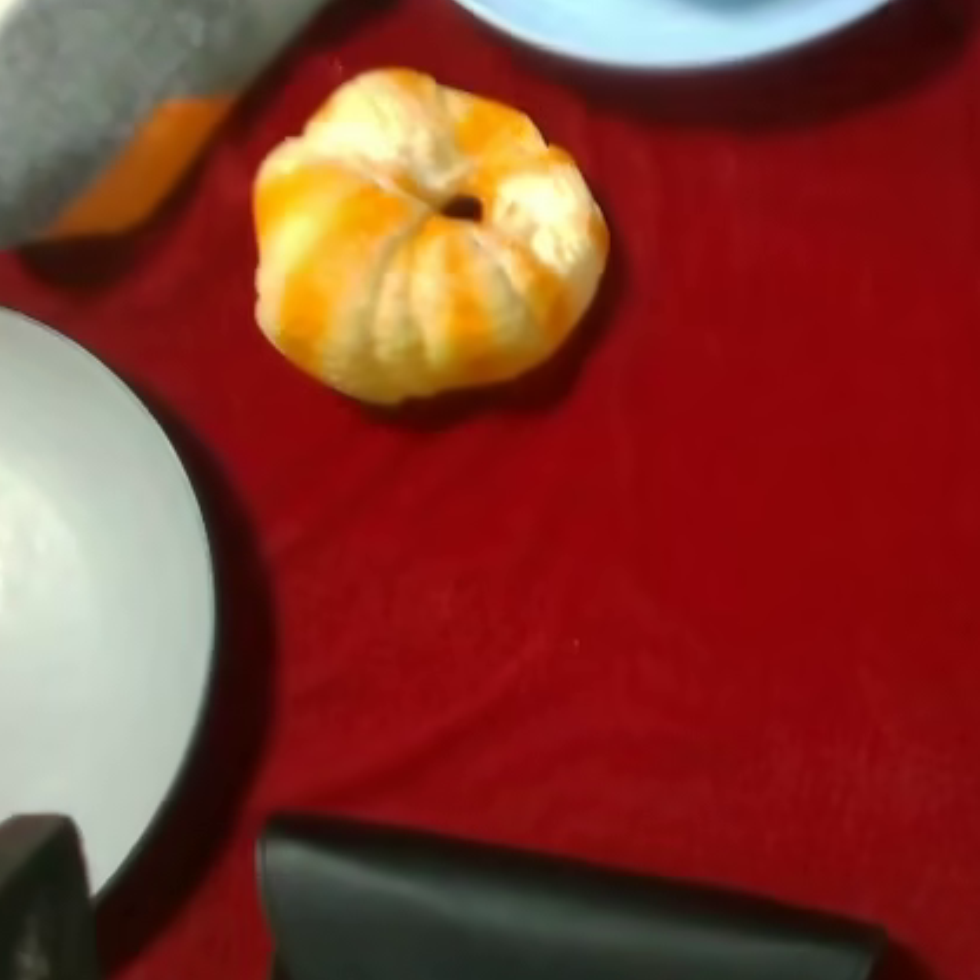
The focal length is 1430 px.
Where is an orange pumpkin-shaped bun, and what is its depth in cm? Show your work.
Location: (434, 234)
Edge pixels: (307, 371), (532, 120)
Size in the image = √((532 - 307)² + (371 - 120)²) = 337 px
True size ≈ 11.0 cm
Distance = focal length × true size / size in the image = 1430 × 11.0 / 337 = 46.7 cm
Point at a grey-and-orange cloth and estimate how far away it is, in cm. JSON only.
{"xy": [57, 78], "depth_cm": 44.5}
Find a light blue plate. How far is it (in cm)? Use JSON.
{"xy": [658, 8], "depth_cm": 46.7}
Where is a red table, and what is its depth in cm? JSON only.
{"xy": [894, 514], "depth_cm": 43.4}
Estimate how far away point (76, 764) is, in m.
0.44
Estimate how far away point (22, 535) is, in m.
0.46
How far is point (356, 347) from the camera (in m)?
0.43
